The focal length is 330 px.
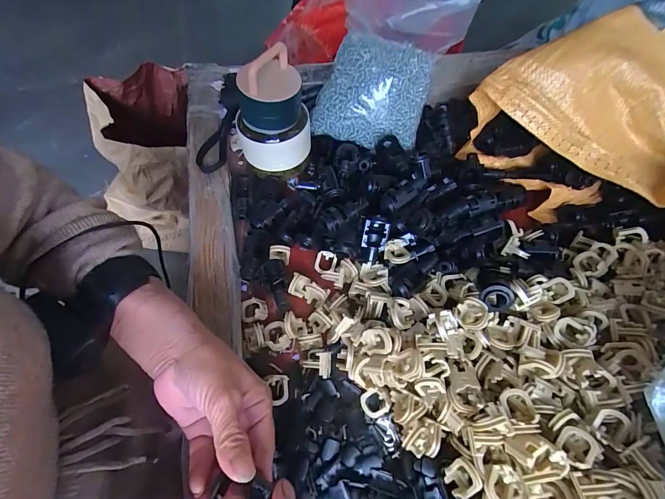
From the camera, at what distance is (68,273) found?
248mm

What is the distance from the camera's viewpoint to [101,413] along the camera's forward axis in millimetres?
252

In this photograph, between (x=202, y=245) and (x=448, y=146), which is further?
(x=448, y=146)

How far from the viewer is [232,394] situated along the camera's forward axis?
21.6 cm

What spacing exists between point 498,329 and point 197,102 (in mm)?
434

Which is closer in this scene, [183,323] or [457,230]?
[183,323]

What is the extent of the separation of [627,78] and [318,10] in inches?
21.01

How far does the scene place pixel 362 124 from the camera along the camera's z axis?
0.375 metres

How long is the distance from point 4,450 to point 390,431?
0.249 m

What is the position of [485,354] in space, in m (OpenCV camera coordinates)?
(0.130, 0.089, 0.282)

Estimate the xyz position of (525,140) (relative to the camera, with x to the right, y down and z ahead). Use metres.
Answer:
(0.235, -0.133, 0.403)

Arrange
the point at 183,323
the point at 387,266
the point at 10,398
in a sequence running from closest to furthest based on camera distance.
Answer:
the point at 10,398, the point at 183,323, the point at 387,266

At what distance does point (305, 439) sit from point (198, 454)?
3.45 inches

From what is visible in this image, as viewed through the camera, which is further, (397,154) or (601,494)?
(397,154)

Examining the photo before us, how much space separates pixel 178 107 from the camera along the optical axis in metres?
0.783

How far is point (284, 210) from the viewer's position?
356 millimetres

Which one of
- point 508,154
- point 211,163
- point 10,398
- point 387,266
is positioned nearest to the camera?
point 10,398

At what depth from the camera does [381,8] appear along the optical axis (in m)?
0.367

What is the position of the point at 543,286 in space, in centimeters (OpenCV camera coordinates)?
(20.0, 3.5, 31.6)

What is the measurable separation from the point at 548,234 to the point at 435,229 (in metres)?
0.136

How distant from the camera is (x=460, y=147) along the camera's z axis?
0.419 metres

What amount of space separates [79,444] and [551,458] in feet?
1.085

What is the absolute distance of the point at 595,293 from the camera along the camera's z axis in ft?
1.019
